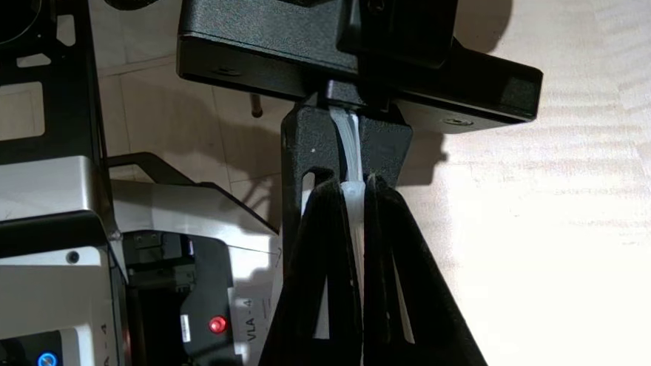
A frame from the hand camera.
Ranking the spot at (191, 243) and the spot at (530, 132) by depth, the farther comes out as the spot at (191, 243).
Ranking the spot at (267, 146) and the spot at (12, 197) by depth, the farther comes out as the spot at (267, 146).
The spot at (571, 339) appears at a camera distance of 23.5 cm.
